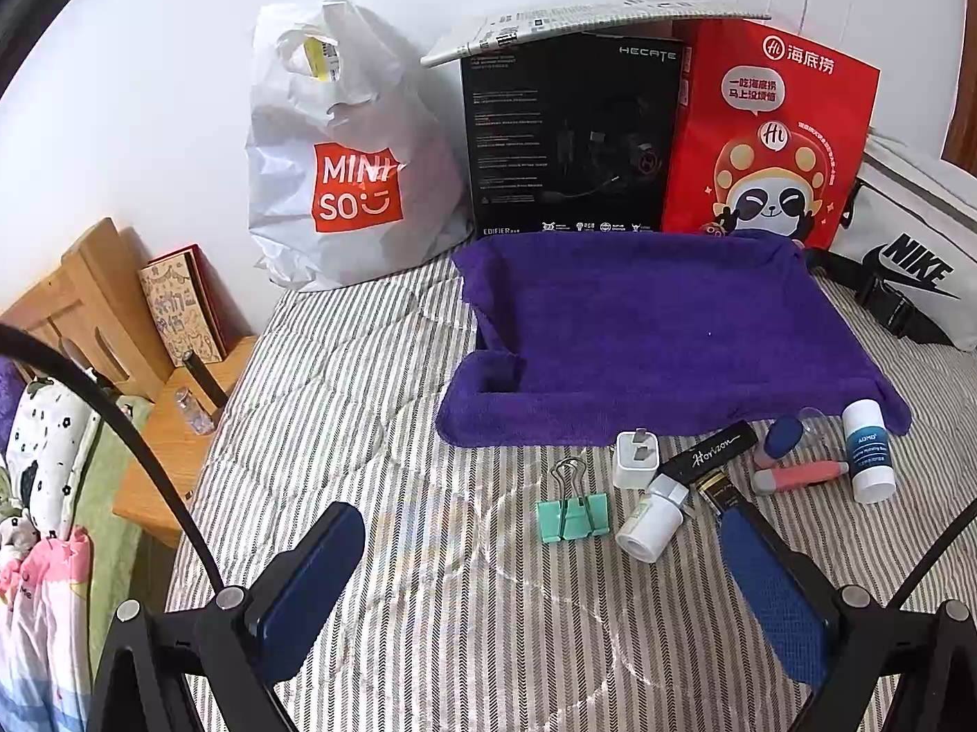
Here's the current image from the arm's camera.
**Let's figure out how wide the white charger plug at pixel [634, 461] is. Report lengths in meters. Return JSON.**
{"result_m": 0.030}

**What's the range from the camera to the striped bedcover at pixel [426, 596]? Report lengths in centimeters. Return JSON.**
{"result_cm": 22.0}

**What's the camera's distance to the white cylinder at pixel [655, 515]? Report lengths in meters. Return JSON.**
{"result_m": 0.224}

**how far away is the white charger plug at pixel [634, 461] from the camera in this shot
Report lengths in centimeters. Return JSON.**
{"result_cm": 25.0}

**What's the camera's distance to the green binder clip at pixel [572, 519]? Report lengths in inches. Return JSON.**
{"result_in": 9.5}

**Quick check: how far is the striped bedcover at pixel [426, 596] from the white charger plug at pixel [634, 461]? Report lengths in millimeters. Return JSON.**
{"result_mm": 149}

